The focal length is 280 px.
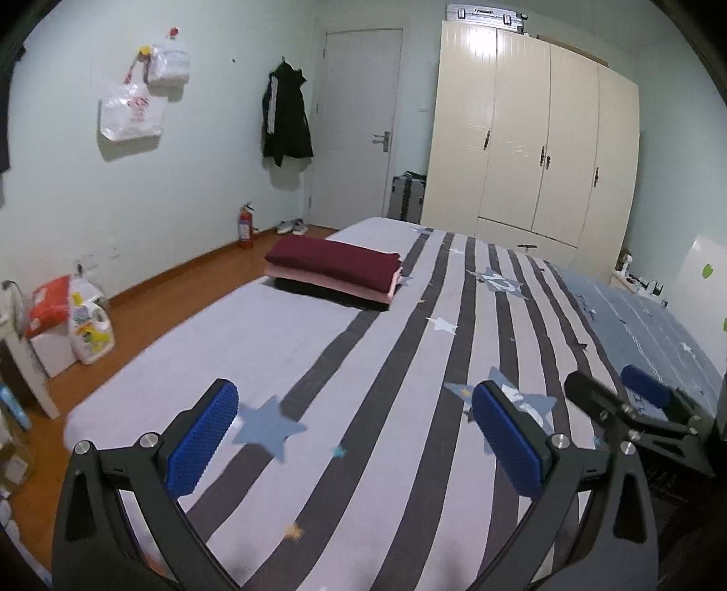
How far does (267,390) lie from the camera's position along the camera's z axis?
37.4 centimetres

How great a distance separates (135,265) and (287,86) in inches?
72.89

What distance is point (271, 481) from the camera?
251 millimetres

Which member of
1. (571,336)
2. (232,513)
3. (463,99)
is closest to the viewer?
(232,513)

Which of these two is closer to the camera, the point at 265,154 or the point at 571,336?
the point at 571,336

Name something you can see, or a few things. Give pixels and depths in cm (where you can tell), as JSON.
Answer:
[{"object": "white door", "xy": [358, 132], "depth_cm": 230.2}, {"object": "fire extinguisher", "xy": [245, 224], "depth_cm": 205.7}, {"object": "cream wardrobe", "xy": [536, 150], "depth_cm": 138.0}, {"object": "detergent bottle", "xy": [91, 328]}, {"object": "black jacket", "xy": [286, 122], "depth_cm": 194.5}, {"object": "striped bed", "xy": [409, 372], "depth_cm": 43.6}]

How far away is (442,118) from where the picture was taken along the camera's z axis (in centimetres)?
154.6

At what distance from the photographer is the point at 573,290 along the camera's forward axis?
2.782 ft

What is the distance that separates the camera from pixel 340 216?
2735 millimetres

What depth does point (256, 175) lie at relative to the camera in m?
2.098

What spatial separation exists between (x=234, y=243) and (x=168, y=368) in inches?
76.74

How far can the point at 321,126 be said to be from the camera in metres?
2.402

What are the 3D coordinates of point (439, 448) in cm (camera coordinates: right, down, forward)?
(10.5, 19.5, 30.9)

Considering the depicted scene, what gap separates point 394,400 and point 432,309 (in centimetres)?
29.5

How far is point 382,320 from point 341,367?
16.3 centimetres

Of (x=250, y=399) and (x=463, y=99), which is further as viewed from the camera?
(x=463, y=99)

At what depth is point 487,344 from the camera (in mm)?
521

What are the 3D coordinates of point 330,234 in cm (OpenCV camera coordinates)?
(-26.5, -60.8, 268.1)
